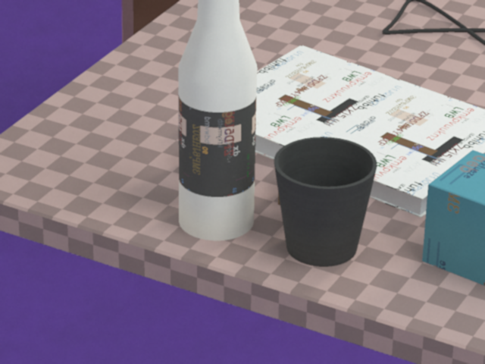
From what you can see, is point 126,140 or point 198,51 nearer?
point 198,51

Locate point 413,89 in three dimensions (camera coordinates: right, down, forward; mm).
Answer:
(151, -82, 1643)

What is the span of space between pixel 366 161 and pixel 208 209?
129mm

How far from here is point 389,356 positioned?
9.410ft

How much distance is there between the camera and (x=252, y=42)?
1.76 meters

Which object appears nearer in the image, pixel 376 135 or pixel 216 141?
pixel 216 141

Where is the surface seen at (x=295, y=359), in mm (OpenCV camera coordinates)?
(81, 274, 2858)

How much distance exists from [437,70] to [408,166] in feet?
0.69

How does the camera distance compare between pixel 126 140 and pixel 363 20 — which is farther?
pixel 363 20

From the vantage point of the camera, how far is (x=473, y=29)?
70.08 inches

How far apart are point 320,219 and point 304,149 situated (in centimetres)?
7.1

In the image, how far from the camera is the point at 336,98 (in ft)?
5.33

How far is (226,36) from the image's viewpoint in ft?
4.53

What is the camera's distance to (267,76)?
5.442ft

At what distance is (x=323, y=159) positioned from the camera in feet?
4.76

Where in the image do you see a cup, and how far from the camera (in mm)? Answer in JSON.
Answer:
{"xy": [323, 211], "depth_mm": 1392}

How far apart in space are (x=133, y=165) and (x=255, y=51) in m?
0.24

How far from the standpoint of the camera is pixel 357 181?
144.2cm
